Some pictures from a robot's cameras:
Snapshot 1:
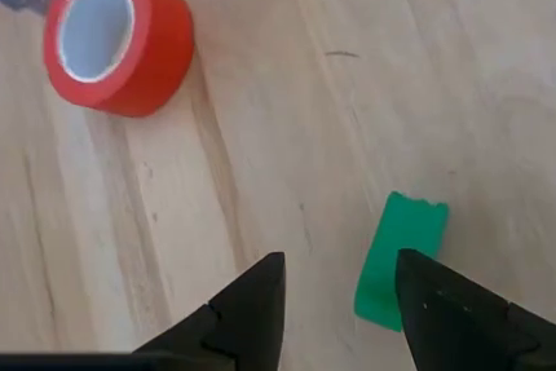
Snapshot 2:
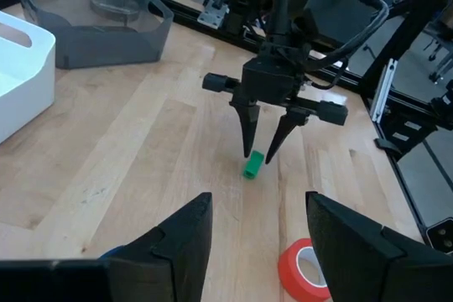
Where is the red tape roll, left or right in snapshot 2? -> right
